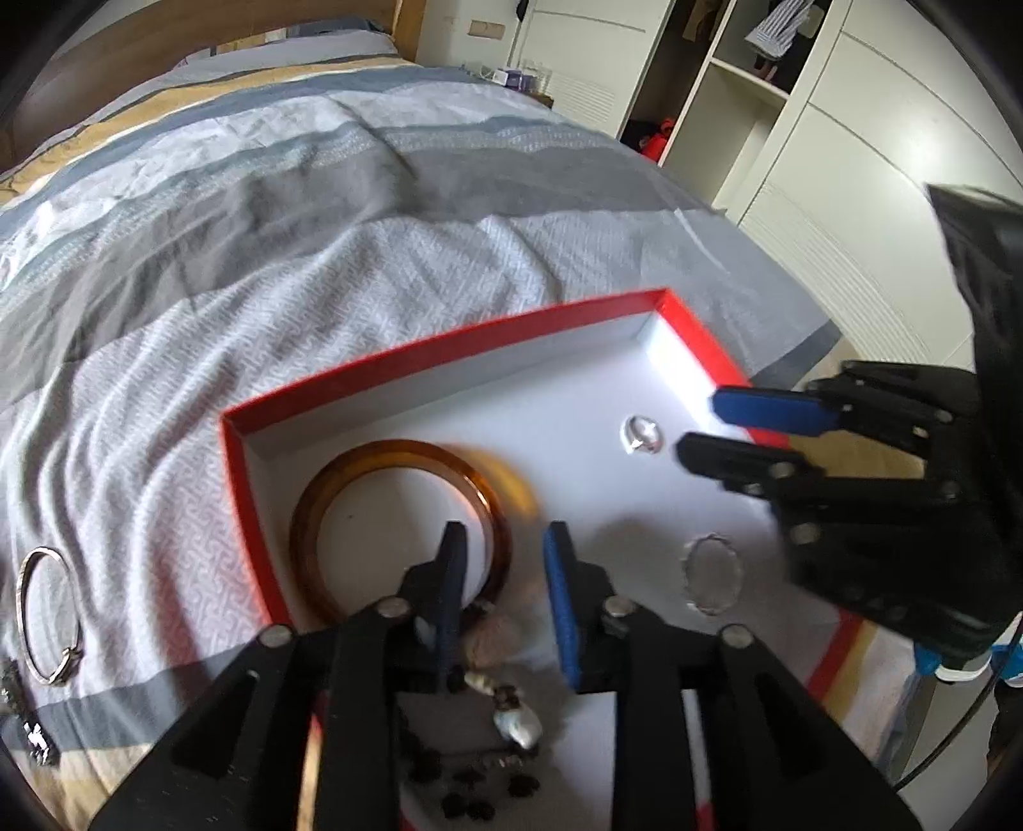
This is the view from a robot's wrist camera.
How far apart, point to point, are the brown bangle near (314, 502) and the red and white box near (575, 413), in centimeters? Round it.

~12 centimeters

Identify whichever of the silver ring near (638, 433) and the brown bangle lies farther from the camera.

the silver ring

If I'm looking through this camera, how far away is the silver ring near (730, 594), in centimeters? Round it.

~15 centimeters

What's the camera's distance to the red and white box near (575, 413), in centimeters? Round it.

~18 centimeters

